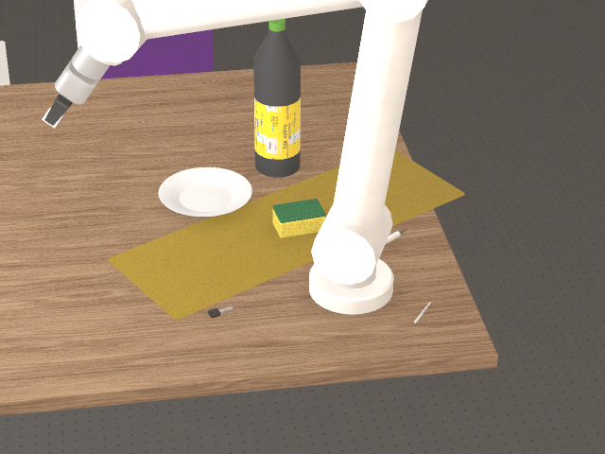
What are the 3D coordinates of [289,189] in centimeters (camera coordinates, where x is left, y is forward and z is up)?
(2.4, 265.6, 7.1)

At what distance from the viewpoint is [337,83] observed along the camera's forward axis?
3020mm

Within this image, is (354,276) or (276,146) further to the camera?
(276,146)

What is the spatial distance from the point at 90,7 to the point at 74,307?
1.661 ft

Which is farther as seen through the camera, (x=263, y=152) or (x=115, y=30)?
(x=263, y=152)

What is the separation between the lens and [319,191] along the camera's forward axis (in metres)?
2.651

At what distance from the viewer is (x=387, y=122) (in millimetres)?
2148

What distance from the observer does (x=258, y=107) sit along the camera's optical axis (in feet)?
8.624

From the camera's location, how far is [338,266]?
7.510 feet

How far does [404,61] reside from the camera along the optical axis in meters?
2.093

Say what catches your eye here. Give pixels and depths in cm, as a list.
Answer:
- sponge [298, 218]: 250.2 cm

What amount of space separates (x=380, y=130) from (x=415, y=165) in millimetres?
588

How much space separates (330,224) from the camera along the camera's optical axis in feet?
7.454

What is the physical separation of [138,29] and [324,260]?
48.0 cm

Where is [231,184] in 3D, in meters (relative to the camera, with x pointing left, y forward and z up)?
(0.136, 2.652, 0.080)

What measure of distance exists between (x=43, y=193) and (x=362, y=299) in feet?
2.295

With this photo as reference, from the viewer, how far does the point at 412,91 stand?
4.494m

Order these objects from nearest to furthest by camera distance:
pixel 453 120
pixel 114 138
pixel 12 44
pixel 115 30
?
pixel 115 30
pixel 114 138
pixel 453 120
pixel 12 44
